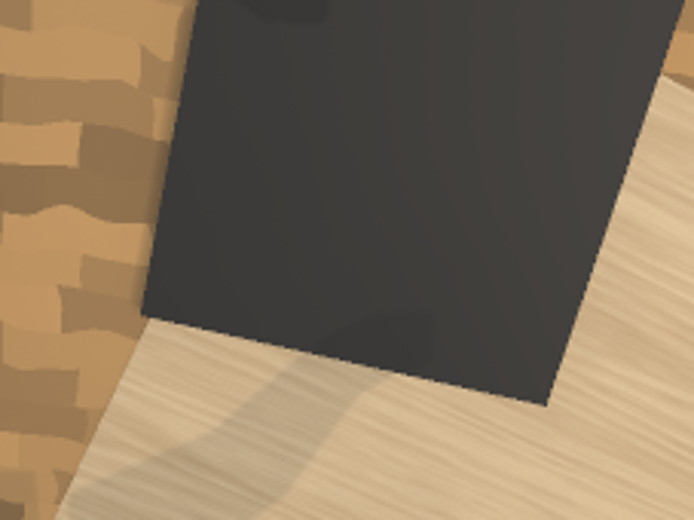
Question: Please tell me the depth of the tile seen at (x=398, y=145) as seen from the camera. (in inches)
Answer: 7.2

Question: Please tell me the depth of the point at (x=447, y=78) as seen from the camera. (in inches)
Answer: 7.0

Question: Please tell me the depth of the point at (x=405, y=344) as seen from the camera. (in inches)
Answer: 7.9

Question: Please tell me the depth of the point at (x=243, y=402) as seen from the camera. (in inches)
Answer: 8.3

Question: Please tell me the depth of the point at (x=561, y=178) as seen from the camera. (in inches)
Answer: 7.3

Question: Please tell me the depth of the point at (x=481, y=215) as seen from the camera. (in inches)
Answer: 7.4

